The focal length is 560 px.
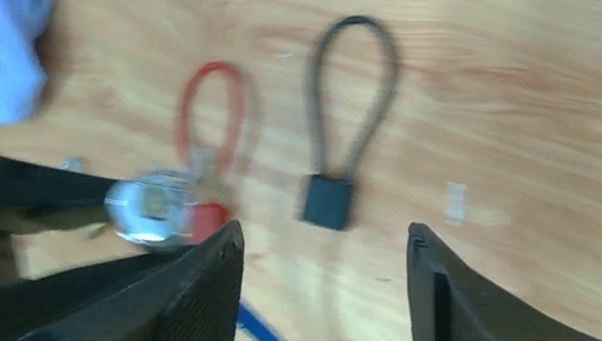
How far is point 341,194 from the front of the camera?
0.357 m

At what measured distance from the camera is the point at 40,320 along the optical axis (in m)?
0.191

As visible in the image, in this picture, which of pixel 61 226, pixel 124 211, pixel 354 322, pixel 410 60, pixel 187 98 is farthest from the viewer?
pixel 187 98

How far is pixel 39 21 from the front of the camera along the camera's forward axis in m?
0.505

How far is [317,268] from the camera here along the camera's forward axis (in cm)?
38.8

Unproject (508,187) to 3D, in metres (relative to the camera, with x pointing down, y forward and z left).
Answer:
(0.010, 0.319, -0.123)

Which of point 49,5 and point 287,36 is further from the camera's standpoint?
point 49,5

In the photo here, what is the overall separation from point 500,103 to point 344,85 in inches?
4.12

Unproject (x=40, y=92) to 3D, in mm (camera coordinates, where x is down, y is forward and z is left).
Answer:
(-72, 531, 238)

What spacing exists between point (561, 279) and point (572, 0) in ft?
0.518

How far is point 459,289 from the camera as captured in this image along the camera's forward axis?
3.73 inches

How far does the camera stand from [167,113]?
0.454 meters

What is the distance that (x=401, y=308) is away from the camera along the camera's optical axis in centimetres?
35.7

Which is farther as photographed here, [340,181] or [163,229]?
[340,181]

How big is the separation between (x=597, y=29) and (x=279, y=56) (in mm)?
207

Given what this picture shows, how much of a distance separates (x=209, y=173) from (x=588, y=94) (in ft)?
0.889

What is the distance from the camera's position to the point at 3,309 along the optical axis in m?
0.179

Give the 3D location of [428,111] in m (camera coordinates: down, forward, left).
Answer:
(-0.037, 0.342, -0.080)

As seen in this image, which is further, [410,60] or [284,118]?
[284,118]

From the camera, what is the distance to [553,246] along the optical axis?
0.307m

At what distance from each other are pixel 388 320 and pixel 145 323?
0.299 m

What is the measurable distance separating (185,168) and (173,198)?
10.06 inches

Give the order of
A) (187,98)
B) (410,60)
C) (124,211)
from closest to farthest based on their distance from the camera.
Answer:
(124,211)
(410,60)
(187,98)
